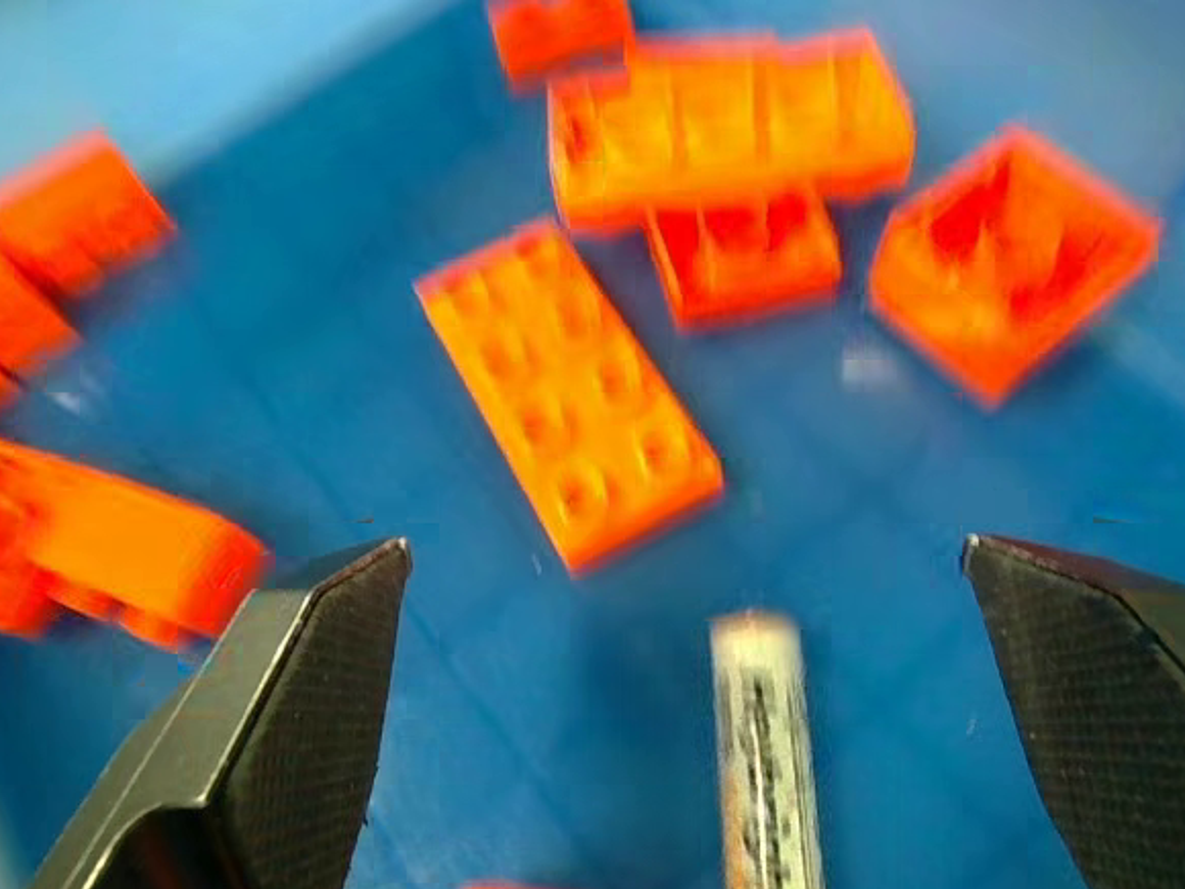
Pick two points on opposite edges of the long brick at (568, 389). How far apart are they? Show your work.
Actual size: about 3.2 cm
Edge pixels: (492, 432), (642, 348)
Size in the image = sqrt((642 - 492)^2 + (432 - 348)^2) = 172 px
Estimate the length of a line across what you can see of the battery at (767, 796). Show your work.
Actual size: about 1.4 cm
Edge pixels: (721, 799), (815, 794)
Size in the image = sqrt((815 - 721)^2 + (799 - 794)^2) = 94 px
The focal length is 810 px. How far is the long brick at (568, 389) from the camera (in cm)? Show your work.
Depth = focal length * actual size / size in the image = 810 * 3.2 / 172 = 15.1 cm
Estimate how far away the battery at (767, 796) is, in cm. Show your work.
Depth = focal length * actual size / size in the image = 810 * 1.4 / 94 = 12.1 cm
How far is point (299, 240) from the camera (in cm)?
18.4
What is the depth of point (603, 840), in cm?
12.8
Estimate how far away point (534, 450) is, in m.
0.144
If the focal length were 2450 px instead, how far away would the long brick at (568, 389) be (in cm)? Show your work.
Depth = focal length * actual size / size in the image = 2450 * 3.2 / 172 = 45.6 cm
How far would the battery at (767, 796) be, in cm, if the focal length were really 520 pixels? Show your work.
Depth = focal length * actual size / size in the image = 520 * 1.4 / 94 = 7.7 cm
